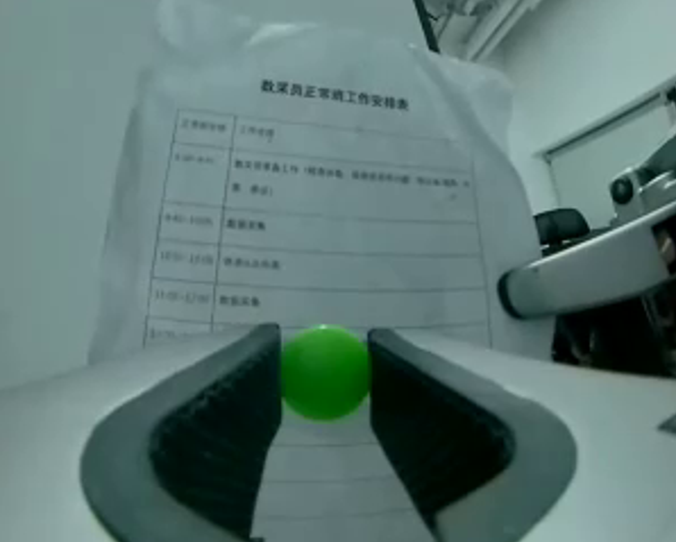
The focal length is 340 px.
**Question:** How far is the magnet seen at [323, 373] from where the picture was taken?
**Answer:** The range from the camera to the magnet seen at [323, 373] is 0.12 m.

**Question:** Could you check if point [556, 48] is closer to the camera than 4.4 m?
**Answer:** Yes.

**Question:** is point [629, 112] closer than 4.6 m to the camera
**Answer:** Yes.

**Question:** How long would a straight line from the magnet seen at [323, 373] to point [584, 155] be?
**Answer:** Going straight from the magnet seen at [323, 373] to point [584, 155] covers 3.15 m.

